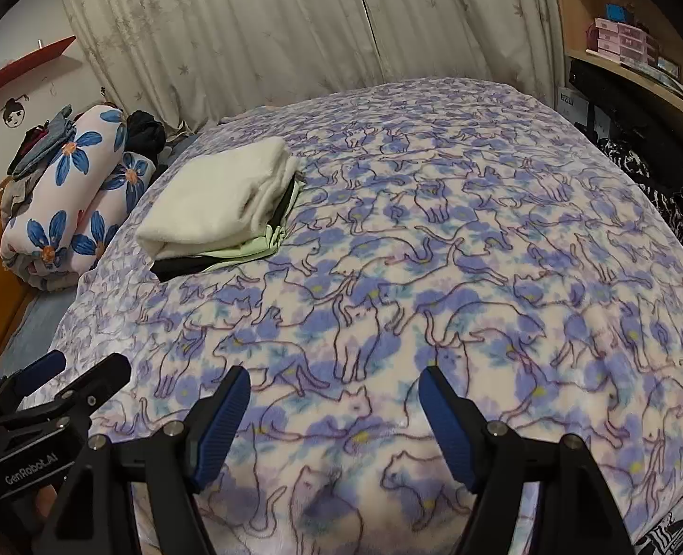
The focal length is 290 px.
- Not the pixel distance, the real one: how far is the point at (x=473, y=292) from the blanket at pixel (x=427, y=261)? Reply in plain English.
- Straight-line distance, the point at (x=473, y=292) to the blanket at pixel (x=427, y=261): 0.08 meters.
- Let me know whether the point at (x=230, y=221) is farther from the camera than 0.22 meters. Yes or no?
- yes
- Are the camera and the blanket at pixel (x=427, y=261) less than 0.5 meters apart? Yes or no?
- yes
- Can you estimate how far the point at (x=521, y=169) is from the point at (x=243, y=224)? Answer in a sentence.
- The real-world distance between the point at (x=243, y=224) and the point at (x=521, y=169) is approximately 0.53 meters.
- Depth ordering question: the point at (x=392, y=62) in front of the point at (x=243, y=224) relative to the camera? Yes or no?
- no
